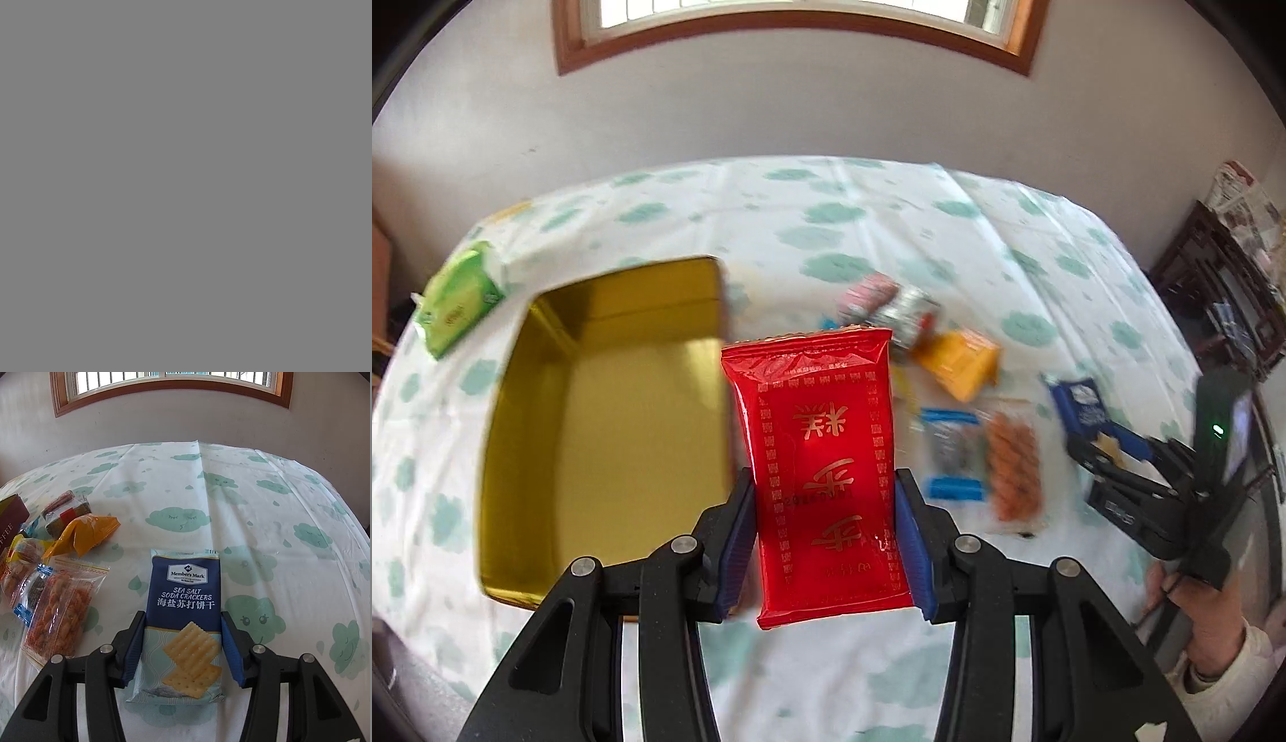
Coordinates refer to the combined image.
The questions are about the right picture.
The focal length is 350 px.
1. Length of the straight line joining the red snack packet at (823, 457) and the open gold toffee tin at (612, 433)? Answer in centimeters. Digits only.
18.1
2. Find how much deeper the open gold toffee tin at (612, 433) is than the red snack packet at (823, 457) in this image. Answer in centimeters. Digits only.
10.3
3. Measure the straight-line distance from the cracker pack at (1080, 400) to pixel (995, 642). Answer in centimeters. Digits only.
26.8
4. How much farther from the viewer is pixel (970, 182) than the cracker pack at (1080, 400)? Answer in centimeters. Digits only.
22.5
5. If I'm looking through this camera, how far away is pixel (987, 136)? Answer in centimeters. Digits only.
91.7
